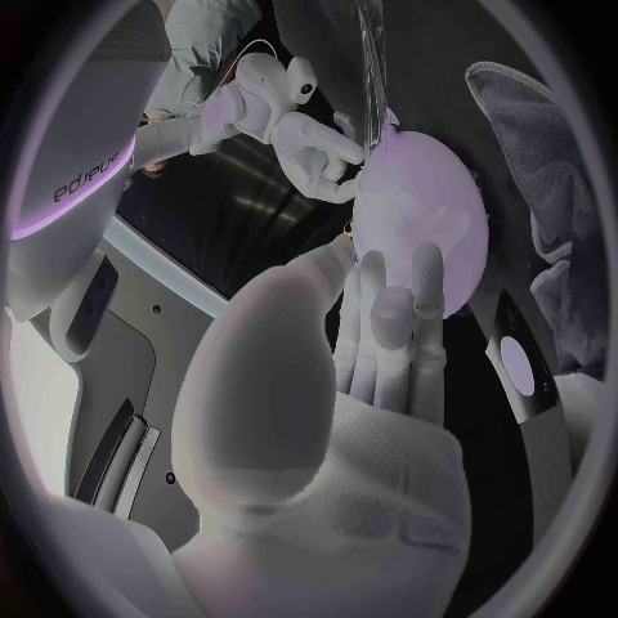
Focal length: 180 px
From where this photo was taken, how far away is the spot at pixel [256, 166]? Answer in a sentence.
The estimated depth of the spot at pixel [256, 166] from the camera is 95.5 cm.
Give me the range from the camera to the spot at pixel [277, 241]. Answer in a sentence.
The spot at pixel [277, 241] lies at roughly 134.1 cm from the camera.
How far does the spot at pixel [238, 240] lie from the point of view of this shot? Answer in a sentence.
The range from the camera to the spot at pixel [238, 240] is 128.6 cm.
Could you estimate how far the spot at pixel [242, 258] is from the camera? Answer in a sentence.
Looking through the camera, the spot at pixel [242, 258] is about 139.9 cm away.
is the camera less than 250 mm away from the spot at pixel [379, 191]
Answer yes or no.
yes
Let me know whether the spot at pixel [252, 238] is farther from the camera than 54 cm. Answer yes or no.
yes
